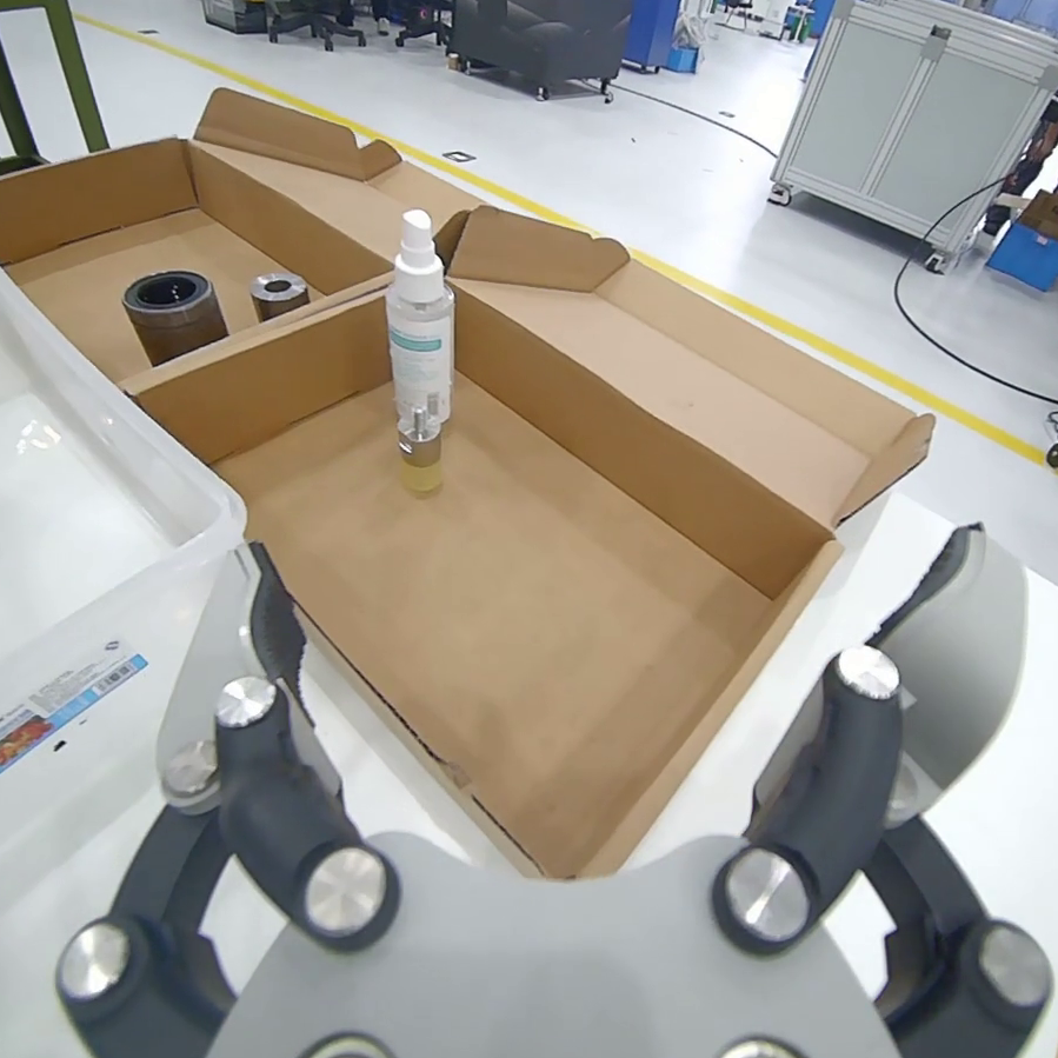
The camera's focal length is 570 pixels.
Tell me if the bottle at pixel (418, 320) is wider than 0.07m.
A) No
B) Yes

A

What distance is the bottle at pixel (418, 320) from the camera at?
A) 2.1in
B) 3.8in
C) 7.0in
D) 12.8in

D

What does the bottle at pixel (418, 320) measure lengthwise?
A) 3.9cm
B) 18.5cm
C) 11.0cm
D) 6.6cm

C

